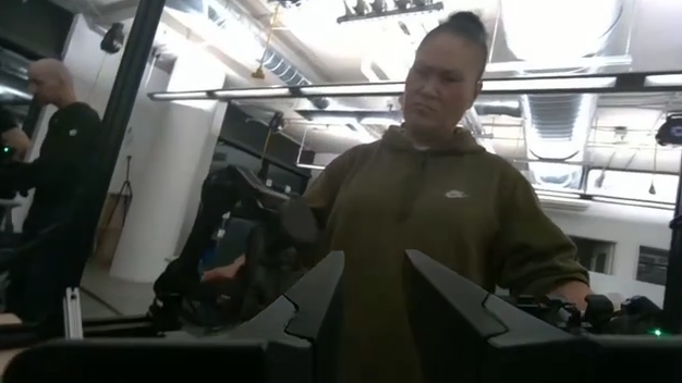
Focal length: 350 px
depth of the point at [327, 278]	0.3ft.
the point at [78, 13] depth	12.8ft.
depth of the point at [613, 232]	13.4ft.
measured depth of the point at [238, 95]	11.3ft.
